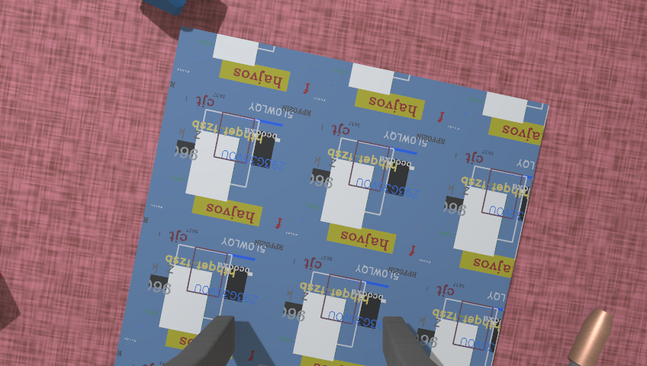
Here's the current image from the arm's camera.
the book at <326, 210> camera range: 145 mm
the spot at pixel <605, 52> camera distance: 154 mm
camera-to-spot at pixel <315, 334> distance: 146 mm
